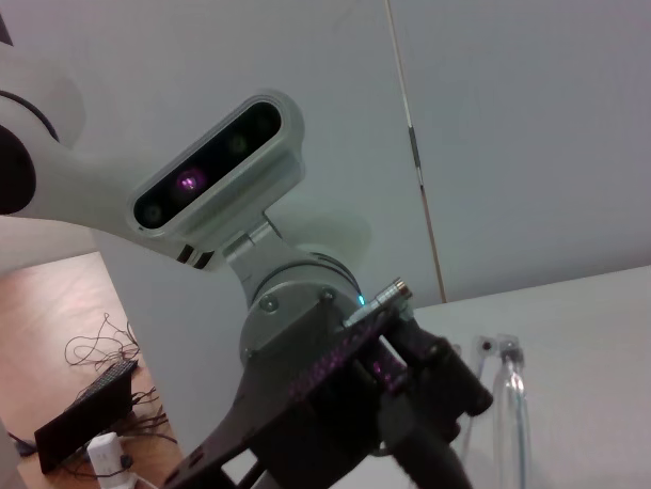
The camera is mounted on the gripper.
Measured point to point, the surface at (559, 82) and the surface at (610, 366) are 277 millimetres apart.
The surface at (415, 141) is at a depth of 671 millimetres.
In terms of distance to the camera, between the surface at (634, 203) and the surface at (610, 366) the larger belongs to the surface at (634, 203).
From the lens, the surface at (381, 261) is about 731 millimetres away.
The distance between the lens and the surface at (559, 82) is 641 millimetres.
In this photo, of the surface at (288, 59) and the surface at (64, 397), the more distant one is the surface at (64, 397).
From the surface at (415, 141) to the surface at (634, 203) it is 242 millimetres.
